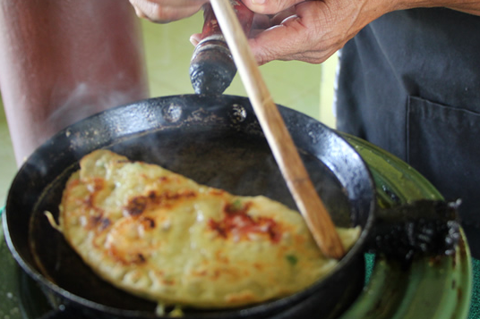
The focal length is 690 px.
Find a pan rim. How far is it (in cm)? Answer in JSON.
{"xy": [191, 312], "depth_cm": 46.6}
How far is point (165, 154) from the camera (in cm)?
61.4
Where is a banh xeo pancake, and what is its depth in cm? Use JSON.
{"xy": [186, 238], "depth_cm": 52.3}
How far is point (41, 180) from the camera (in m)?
0.57
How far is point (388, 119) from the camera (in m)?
0.78
